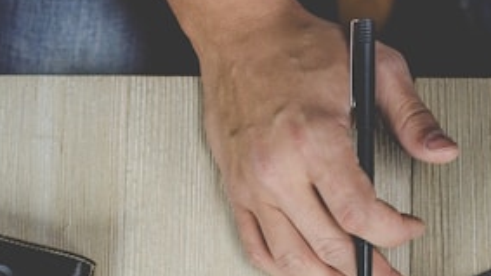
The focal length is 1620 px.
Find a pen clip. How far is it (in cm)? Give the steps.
Position in the image: (353, 66)
Opposite edges: (353, 19), (353, 122)
Size in pixels = 122 - 19 = 103 px
Real size ≈ 4.6 cm
Depth = focal length · real size / size in pixels = 1620 · 4.6 / 103 = 72.3 cm
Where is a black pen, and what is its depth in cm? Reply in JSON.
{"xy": [363, 134], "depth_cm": 72.7}
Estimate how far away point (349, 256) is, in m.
0.754
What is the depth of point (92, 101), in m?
0.769
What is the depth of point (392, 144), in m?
0.768
